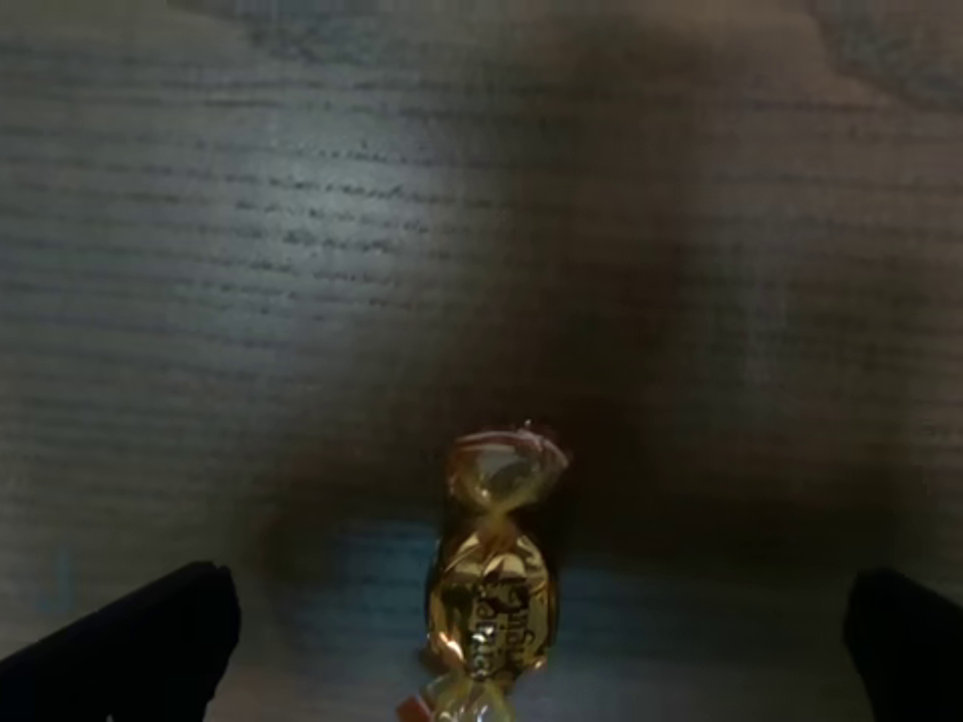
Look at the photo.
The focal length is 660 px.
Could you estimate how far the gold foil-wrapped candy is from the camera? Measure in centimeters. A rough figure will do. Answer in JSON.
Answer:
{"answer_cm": 10}
